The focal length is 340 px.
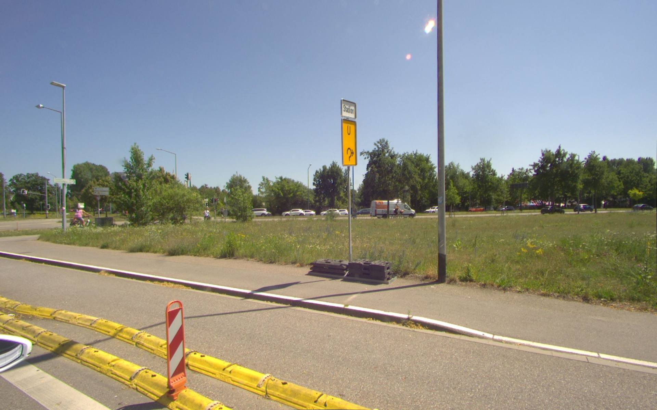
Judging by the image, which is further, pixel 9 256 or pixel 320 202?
pixel 320 202

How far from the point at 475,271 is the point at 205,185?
58.7m

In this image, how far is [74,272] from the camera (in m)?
8.79

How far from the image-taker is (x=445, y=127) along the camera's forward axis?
641 centimetres

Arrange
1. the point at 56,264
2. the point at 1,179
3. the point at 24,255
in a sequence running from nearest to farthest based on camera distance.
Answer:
the point at 56,264
the point at 24,255
the point at 1,179

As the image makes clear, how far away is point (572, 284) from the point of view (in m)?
5.80

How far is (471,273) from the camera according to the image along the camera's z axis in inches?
255

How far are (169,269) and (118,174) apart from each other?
19.4 m

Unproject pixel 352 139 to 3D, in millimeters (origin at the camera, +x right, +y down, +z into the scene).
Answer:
(501, -1464, 7120)

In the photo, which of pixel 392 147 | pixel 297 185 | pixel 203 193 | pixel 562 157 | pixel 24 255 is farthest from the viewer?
pixel 297 185

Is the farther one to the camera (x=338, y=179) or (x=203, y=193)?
(x=338, y=179)

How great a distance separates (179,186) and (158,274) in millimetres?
22657

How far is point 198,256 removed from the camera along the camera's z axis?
10.4 metres

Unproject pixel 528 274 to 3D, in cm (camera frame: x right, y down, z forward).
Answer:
(401, 123, 674)

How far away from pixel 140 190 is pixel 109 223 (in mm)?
3713

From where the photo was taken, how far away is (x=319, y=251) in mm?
9493

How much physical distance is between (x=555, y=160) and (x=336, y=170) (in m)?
37.7

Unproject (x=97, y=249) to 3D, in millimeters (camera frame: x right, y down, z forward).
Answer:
(-8720, 1374, 12624)

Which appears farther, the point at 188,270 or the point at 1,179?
the point at 1,179

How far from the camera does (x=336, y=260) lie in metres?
8.37

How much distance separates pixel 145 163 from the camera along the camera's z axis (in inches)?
968

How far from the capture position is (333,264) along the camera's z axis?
277 inches

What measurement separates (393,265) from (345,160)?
2.33 meters
